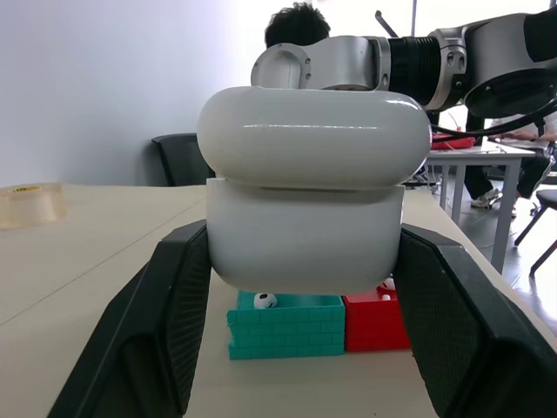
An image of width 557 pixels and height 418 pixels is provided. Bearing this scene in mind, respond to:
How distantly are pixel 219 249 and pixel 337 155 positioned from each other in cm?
3.8

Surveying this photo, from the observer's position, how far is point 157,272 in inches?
2.70

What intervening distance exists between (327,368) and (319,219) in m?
0.161

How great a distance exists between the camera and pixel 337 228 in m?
0.083

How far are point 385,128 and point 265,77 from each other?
246mm

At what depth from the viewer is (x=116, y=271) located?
36.5cm

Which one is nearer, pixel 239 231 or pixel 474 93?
pixel 239 231

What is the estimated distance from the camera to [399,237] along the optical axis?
89mm

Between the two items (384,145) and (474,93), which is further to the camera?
(474,93)

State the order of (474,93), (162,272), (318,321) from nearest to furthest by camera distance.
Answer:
(162,272) → (318,321) → (474,93)

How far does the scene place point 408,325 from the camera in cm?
8.5

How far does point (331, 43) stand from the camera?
10.97 inches

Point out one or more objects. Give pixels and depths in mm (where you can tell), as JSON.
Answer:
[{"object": "white case", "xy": [307, 183], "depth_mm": 79}, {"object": "teal tray", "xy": [287, 327], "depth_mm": 214}, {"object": "desk", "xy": [97, 260], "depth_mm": 393}, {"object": "red tray", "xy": [375, 324]}]

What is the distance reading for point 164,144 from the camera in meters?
1.031

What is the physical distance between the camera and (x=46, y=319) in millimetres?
277

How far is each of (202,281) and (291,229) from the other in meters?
0.025

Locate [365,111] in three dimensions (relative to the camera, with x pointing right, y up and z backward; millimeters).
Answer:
(20, 22, -75)

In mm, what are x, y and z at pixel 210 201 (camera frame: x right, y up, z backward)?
(-18, 2, -90)
